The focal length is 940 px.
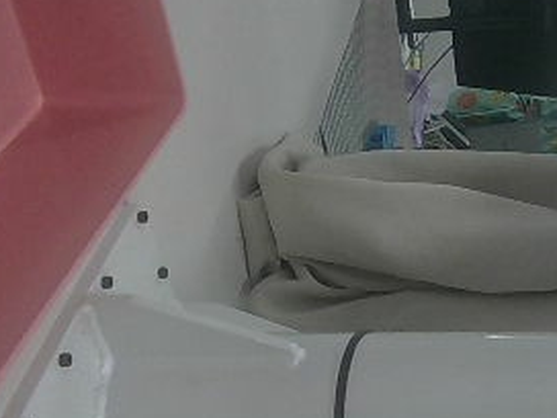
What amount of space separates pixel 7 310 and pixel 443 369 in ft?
1.010

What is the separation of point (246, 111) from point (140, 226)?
352 millimetres

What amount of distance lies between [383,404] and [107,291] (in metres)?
0.221

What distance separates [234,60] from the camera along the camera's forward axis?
104.9cm

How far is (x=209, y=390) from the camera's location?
68.3cm

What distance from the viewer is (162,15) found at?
0.609 meters

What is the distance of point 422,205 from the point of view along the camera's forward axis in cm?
99.9

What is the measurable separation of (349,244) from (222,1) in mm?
292

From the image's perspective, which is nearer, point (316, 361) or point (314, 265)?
point (316, 361)

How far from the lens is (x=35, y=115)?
0.652 meters

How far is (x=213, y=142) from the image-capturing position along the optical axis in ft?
3.231

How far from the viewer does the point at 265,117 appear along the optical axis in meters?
1.152

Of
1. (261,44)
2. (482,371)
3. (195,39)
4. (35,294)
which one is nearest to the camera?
(35,294)

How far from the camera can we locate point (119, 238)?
74.1 cm

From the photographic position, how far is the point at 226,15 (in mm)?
1031

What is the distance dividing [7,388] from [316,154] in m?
0.644

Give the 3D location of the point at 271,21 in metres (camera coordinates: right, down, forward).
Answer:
(-0.008, -0.234, 1.192)

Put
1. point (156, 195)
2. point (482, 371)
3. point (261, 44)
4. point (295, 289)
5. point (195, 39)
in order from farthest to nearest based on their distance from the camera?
point (261, 44) > point (295, 289) > point (195, 39) > point (156, 195) > point (482, 371)

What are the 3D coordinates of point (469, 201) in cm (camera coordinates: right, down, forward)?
(20.7, -0.8, 101.0)

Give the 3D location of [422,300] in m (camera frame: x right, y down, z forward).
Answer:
(0.157, 0.100, 1.017)

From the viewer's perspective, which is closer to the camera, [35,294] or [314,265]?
[35,294]

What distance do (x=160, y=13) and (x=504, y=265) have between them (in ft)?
1.698

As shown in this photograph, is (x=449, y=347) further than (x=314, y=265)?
No
